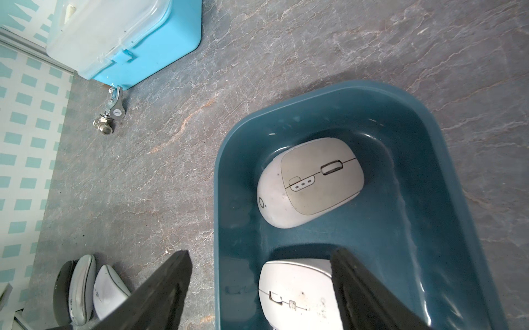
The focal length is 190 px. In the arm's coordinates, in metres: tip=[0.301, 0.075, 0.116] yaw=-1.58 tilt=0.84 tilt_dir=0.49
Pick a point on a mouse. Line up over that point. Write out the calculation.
Mouse: pixel (311, 179)
Spot straight below the gripper: (309, 238)
Error right in the image ≈ 0.013 m
Error up in the image ≈ 0.049 m
Image right, in the arm's axes = (cos(yaw), sin(yaw)) = (cos(-1.58), sin(-1.58)) = (-0.009, -1.000)
Image up, in the arm's axes = (-sin(yaw), cos(yaw)) = (1.000, -0.009)
Move = error right * image right + error up * image up = 0.013 * (-0.009, -1.000) + 0.049 * (1.000, -0.009) = (0.049, -0.013) m
New position = tip + move = (0.301, 0.075) + (0.049, -0.013) = (0.350, 0.062) m
Distance to move = sqrt(0.049^2 + (-0.013)^2) = 0.051 m
Lined up before moving (within 0.02 m)? 0.051 >= 0.02, so no
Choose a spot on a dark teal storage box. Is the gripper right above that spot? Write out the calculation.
Dark teal storage box: pixel (405, 227)
Spot straight below the gripper: (309, 238)
Error right in the image ≈ 0.078 m
Error up in the image ≈ 0.014 m
Image right, in the arm's axes = (cos(yaw), sin(yaw)) = (cos(-1.58), sin(-1.58)) = (-0.009, -1.000)
Image up, in the arm's axes = (-sin(yaw), cos(yaw)) = (1.000, -0.009)
Move = error right * image right + error up * image up = 0.078 * (-0.009, -1.000) + 0.014 * (1.000, -0.009) = (0.013, -0.078) m
New position = tip + move = (0.301, 0.075) + (0.013, -0.078) = (0.314, -0.003) m
Distance to move = sqrt(0.013^2 + (-0.078)^2) = 0.079 m
Lined up (within 0.02 m)? 0.079 >= 0.02, so no
